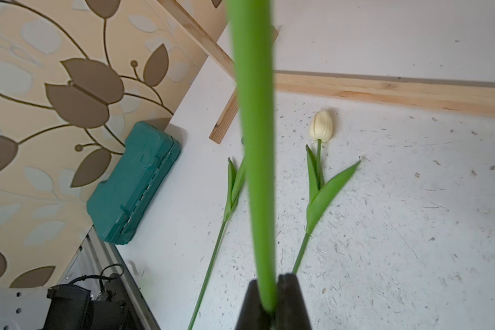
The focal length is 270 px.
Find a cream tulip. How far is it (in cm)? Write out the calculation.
Pixel: (322, 126)
Endpoints: (319, 139), (326, 110)
Apparent span = sqrt((326 - 319)**2 + (139 - 110)**2) = 30 px
True span ~ 4.1 cm
Distance from the camera = focal length * true span / apparent span = 270 * 4.1 / 30 = 36.9 cm
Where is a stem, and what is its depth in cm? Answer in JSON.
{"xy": [205, 284], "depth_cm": 41.8}
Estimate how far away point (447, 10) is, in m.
0.380
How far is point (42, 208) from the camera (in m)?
0.633
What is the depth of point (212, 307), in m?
0.396
